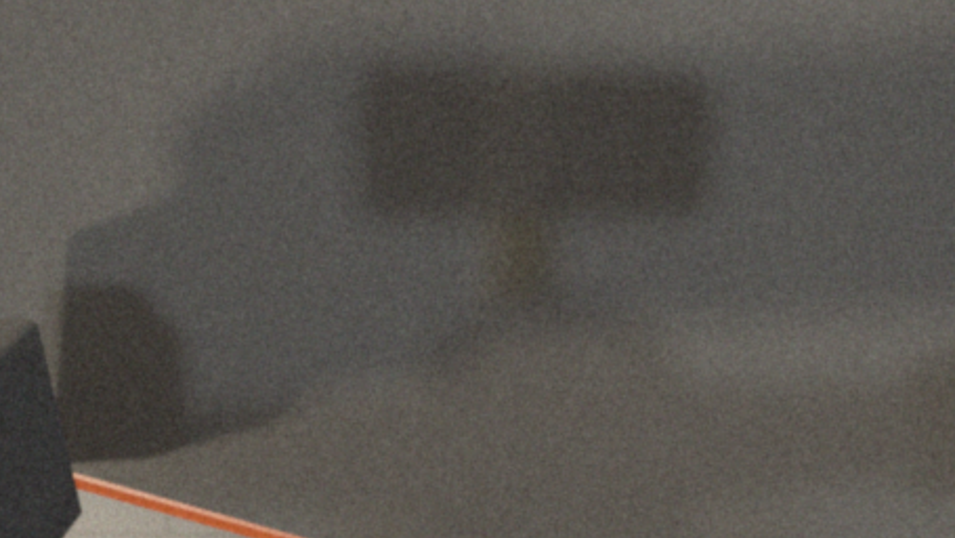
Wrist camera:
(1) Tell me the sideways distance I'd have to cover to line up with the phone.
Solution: left 1.5 cm
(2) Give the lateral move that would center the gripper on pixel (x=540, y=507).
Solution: left 1.5 cm
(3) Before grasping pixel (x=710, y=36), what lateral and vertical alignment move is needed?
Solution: right 0.1 cm and up 2.7 cm
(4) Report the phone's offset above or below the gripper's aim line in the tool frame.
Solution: up 0.9 cm
